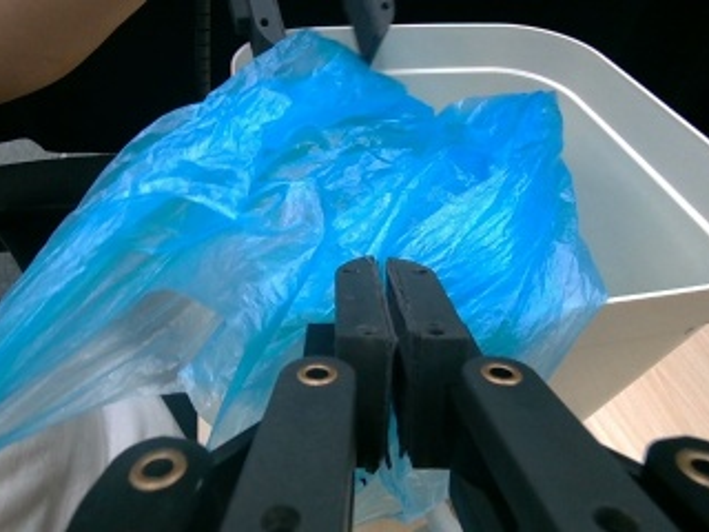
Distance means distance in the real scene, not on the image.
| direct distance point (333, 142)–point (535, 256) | 79 mm |
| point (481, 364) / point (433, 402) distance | 11 mm |
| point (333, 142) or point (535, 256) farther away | point (333, 142) |
